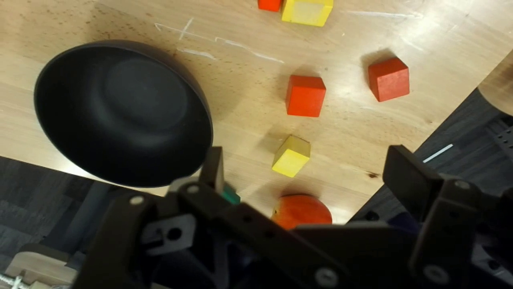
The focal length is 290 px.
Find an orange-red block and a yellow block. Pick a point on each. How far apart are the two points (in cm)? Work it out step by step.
Orange-red block: at (389, 73), depth ≈ 30.9 cm
Yellow block: at (293, 153), depth ≈ 36.5 cm
Gap in the image plane ≈ 12.7 cm
Depth gap = 36.5 − 30.9 = 5.6 cm
Total distance = √(gap in the image plane² + depth gap²) = √(12.7² + 5.6²) = 13.9 cm
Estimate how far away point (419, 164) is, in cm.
13.3
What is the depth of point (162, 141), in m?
0.376
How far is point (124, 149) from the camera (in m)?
0.372
